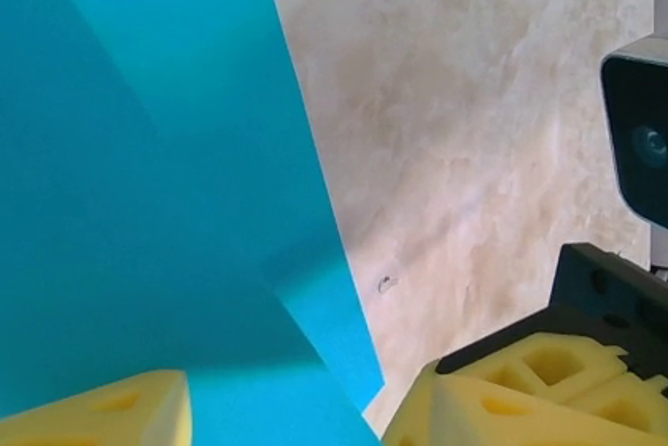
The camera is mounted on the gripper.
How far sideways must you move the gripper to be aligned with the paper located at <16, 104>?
0.037 meters to the left.
